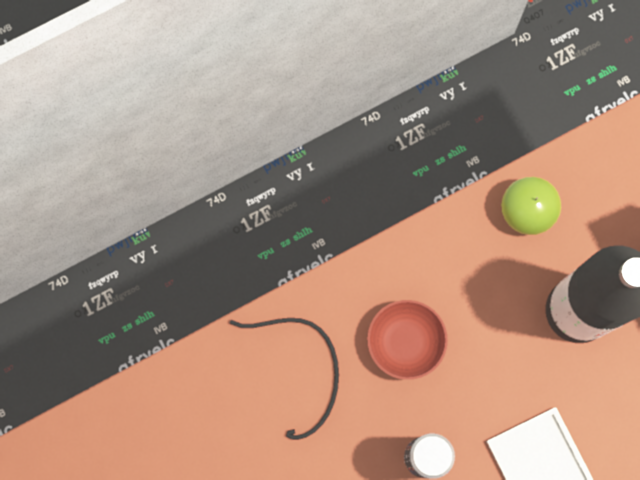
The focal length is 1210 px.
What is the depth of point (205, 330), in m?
1.602
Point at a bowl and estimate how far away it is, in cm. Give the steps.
Location: (407, 339)
Opposite edges: (368, 340), (447, 340)
Apparent span = 447 - 368 = 79 px
Physical span ≈ 10.3 cm
Depth = focal length * physical span / apparent span = 1210 * 10.3 / 79 = 157.8 cm
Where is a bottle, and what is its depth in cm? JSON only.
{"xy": [596, 296], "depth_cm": 135.5}
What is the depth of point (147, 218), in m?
2.375
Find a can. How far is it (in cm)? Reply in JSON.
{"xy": [429, 456], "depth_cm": 143.6}
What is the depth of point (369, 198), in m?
2.435
